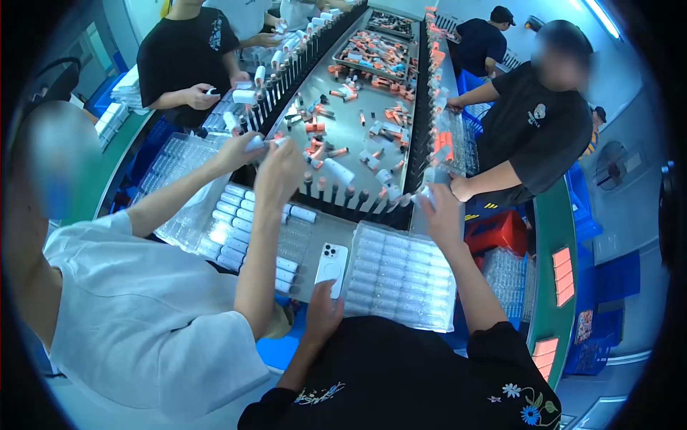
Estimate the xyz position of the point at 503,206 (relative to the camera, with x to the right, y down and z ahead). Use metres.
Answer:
(0.815, -0.056, 0.887)

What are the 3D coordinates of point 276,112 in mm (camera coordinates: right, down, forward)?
(-272, -436, 811)

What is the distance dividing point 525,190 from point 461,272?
677 millimetres

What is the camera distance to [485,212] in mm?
945

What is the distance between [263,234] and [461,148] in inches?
36.60

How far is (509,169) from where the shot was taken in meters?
0.576

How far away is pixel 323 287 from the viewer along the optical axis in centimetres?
50.0

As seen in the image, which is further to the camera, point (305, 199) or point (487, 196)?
point (487, 196)

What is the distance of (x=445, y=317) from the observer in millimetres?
578

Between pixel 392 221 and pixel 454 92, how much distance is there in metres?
1.114

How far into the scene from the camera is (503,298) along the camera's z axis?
0.850 meters

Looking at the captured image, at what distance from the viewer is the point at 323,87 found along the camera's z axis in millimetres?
992

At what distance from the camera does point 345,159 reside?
2.611 ft

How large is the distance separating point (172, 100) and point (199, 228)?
484 mm

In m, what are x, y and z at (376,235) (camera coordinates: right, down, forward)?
(0.105, 0.053, 0.652)

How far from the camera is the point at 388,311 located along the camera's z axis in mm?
586

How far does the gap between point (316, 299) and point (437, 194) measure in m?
0.349

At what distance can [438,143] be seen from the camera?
0.829 meters

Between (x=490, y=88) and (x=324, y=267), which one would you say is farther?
(x=490, y=88)

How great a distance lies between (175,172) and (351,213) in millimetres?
617
